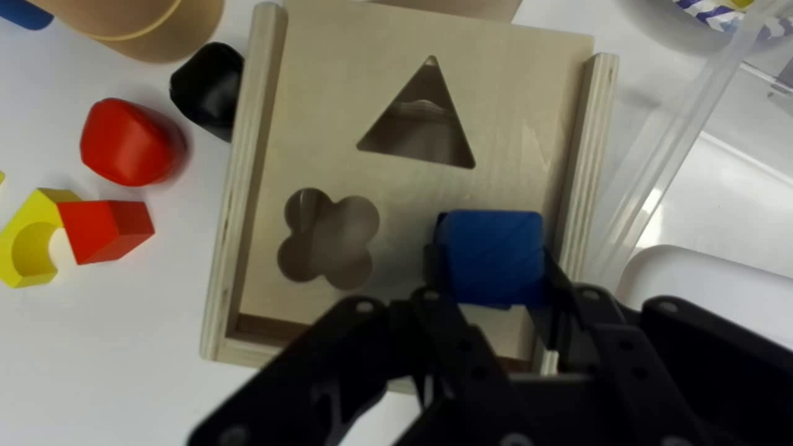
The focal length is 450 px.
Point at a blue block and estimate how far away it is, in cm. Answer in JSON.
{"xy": [491, 242], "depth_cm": 14.1}
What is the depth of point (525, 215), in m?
0.143
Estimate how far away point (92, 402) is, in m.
0.320
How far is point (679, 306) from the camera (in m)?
0.119
